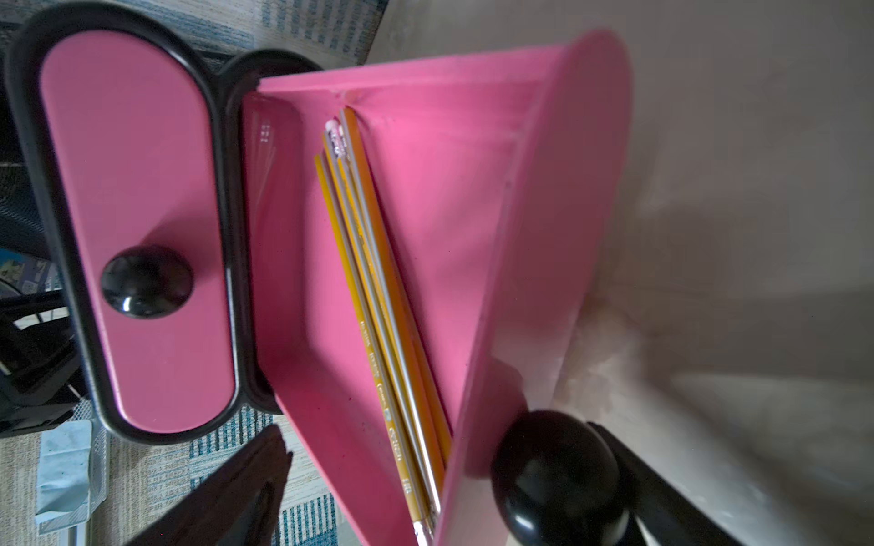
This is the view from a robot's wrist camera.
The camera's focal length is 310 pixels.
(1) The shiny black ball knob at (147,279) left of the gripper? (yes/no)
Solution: Yes.
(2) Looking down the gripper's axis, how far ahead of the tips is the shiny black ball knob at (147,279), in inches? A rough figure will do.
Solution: Approx. 2 inches.
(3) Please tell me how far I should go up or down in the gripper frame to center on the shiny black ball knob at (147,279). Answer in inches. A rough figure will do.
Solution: Up: 1 inch.
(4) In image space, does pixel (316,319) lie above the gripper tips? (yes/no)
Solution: Yes.
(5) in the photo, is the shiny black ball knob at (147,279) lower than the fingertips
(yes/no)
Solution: No.
